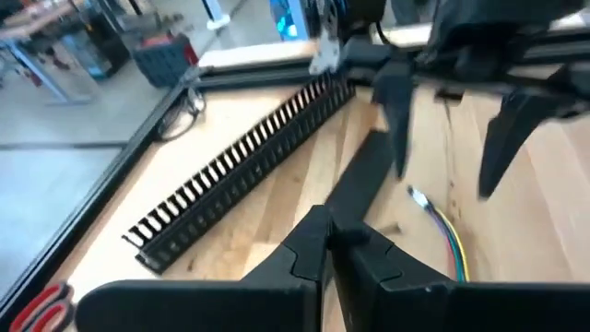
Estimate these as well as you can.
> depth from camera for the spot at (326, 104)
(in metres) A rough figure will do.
I'd say 0.46 metres.
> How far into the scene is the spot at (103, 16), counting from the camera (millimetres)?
The camera is 3447 millimetres from the spot at (103, 16).
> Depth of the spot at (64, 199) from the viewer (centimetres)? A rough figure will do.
Estimated at 210 centimetres.
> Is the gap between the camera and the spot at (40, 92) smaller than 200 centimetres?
no
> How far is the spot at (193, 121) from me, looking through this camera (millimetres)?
Depth: 572 millimetres.
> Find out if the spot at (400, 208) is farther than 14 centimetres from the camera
yes
